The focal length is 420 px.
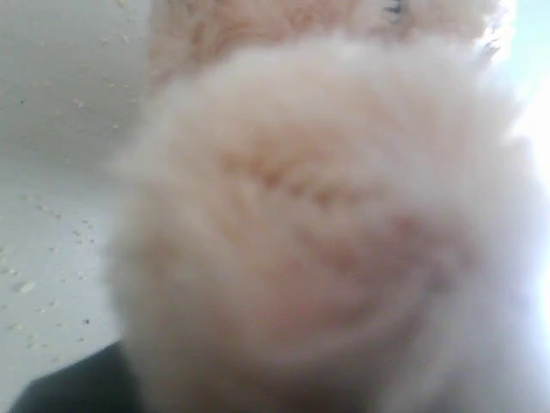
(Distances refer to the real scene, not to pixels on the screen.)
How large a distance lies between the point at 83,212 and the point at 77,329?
0.164 feet

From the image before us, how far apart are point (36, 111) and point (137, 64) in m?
0.058

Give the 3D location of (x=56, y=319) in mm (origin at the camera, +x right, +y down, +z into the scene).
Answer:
(-87, 53, 172)

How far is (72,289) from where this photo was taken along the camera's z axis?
17.8cm

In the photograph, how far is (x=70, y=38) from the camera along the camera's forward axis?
17.0 cm

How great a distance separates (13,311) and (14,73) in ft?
0.280

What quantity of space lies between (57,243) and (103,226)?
0.91 inches

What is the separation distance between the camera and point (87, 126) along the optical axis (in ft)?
0.587

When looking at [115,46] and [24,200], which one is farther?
[115,46]

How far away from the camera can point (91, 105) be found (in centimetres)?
18.1

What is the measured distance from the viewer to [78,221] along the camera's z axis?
0.178 meters

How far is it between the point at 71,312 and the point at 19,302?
0.025 m

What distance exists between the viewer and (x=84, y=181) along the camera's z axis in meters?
0.179

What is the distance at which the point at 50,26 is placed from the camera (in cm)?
16.1

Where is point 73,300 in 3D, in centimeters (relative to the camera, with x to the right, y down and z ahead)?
(-8.4, 4.7, 17.9)

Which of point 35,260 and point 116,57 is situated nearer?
point 35,260

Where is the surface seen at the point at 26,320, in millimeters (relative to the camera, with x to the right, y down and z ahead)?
(-93, 50, 161)

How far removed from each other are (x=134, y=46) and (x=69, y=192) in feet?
0.246

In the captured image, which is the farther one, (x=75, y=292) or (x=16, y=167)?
(x=75, y=292)

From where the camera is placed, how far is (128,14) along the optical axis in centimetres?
19.6

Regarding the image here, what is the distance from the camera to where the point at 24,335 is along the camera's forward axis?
0.526 feet
